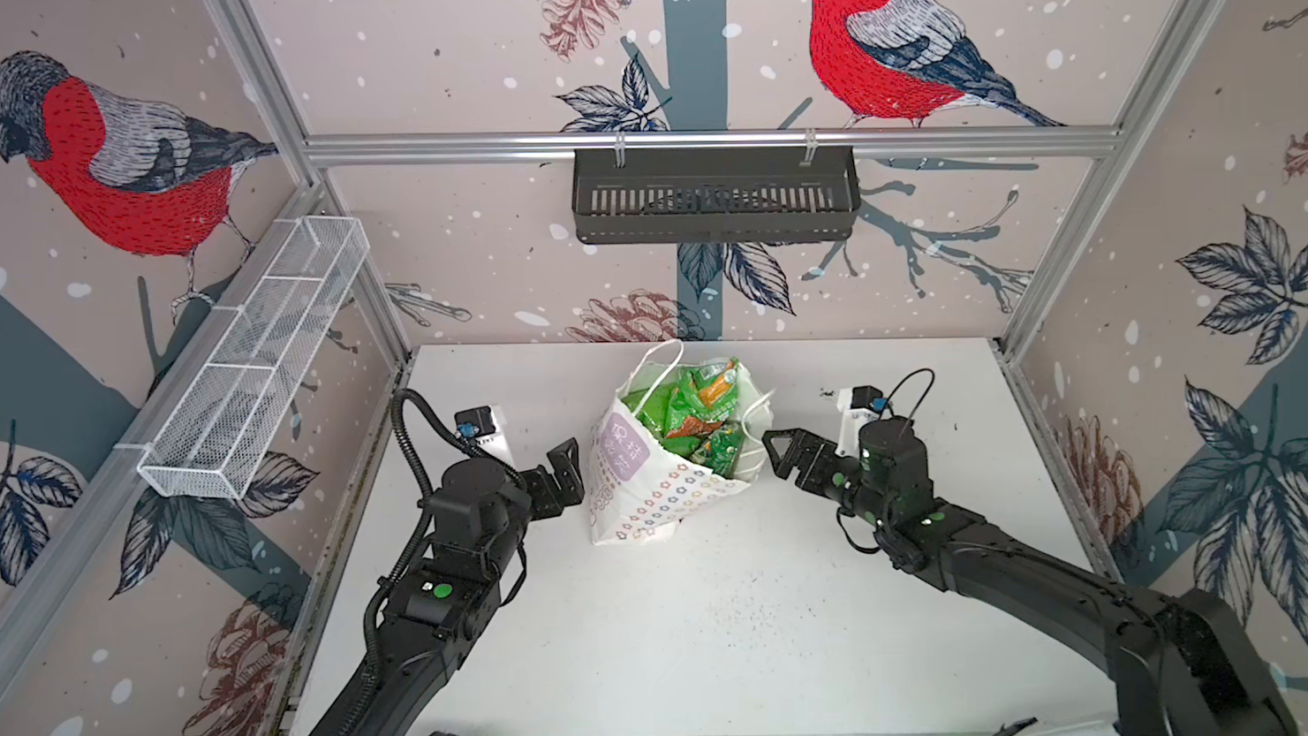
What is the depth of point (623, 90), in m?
0.916
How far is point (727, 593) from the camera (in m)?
0.921
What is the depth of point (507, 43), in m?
0.867
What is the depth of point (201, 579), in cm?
77.4
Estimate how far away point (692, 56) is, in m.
0.884
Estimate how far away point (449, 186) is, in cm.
101.8
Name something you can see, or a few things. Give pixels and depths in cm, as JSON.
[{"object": "aluminium frame crossbar", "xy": [327, 146], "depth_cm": 93.5}, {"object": "black hanging wire basket", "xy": [664, 196], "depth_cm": 107.6}]
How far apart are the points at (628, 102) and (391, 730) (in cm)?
82.7
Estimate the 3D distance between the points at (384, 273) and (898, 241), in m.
0.898
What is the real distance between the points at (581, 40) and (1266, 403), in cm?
93.5
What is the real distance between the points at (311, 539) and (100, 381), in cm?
42.2
